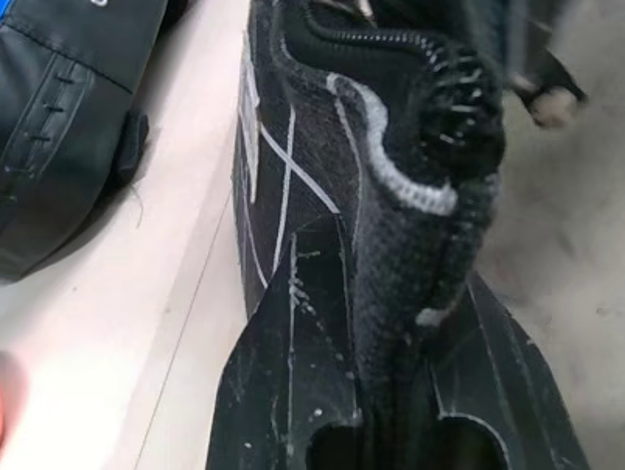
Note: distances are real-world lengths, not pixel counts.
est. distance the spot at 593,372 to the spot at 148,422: 18.7cm
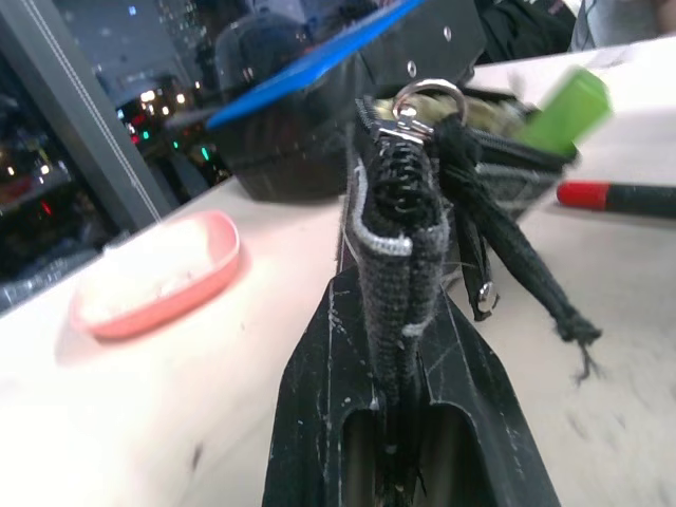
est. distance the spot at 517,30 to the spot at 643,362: 88.0cm
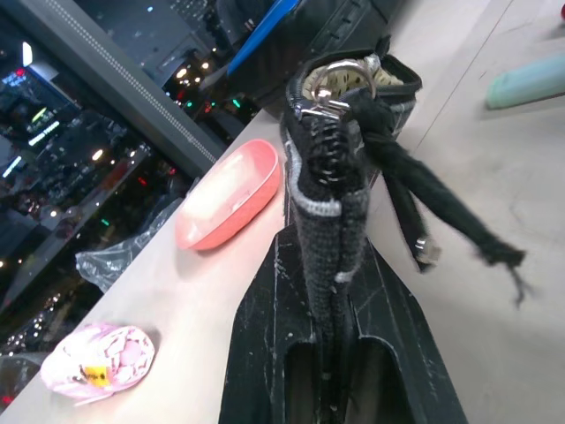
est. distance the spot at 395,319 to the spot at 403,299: 0.5cm
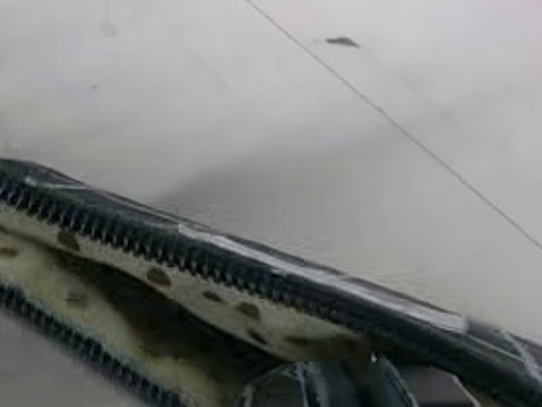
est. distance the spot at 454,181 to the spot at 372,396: 19.8cm
